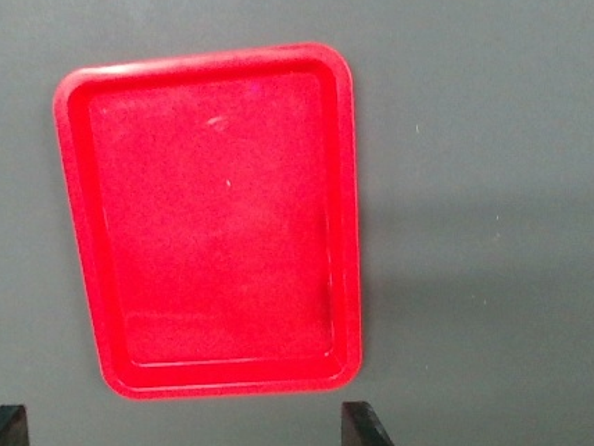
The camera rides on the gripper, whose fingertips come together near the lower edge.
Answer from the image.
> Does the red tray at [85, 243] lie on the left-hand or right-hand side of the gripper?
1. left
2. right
1
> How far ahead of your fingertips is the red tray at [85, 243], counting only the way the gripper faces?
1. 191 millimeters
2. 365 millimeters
2
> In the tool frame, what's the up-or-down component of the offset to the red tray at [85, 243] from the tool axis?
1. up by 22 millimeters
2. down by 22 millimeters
1
